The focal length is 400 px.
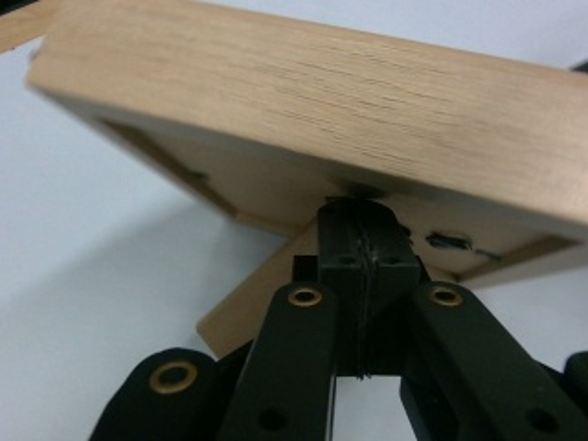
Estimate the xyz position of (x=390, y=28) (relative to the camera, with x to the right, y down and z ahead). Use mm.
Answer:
(71, -142, 290)

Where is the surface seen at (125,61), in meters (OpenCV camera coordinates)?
(-0.038, -0.036, 0.093)

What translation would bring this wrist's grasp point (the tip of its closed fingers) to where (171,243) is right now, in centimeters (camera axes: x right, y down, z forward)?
(-7.3, 0.9, 8.0)

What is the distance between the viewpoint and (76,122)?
0.243 m

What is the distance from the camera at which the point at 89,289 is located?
18.0 cm

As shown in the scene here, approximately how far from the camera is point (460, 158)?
79 millimetres

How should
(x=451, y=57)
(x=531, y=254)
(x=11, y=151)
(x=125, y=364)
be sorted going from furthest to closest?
(x=11, y=151) > (x=125, y=364) > (x=531, y=254) > (x=451, y=57)

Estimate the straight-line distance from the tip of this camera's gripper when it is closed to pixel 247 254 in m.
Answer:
0.085

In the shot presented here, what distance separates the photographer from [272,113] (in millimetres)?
84

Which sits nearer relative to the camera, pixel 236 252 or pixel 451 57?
pixel 451 57

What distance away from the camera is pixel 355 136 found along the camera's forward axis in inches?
2.80

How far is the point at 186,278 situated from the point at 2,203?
11.0cm

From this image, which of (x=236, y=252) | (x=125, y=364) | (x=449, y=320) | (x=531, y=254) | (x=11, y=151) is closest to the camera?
(x=449, y=320)

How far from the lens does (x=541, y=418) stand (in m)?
0.044

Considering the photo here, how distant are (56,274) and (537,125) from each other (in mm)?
194

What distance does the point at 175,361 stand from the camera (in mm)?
62

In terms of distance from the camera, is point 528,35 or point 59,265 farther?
point 528,35

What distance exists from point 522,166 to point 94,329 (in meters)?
0.167

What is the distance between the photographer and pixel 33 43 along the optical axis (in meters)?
0.292

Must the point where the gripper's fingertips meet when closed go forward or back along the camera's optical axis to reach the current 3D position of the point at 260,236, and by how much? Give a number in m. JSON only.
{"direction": "forward", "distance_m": 0.081}

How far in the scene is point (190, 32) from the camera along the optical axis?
0.092m

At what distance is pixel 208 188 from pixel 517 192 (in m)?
0.115

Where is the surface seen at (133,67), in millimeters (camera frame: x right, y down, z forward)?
(-37, -35, 93)

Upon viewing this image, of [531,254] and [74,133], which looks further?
[74,133]

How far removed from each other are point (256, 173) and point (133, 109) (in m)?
0.041

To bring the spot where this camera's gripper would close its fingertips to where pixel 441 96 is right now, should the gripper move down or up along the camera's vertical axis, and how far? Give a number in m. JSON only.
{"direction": "up", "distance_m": 0.028}

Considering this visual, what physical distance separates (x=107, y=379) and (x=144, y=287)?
1.54 inches
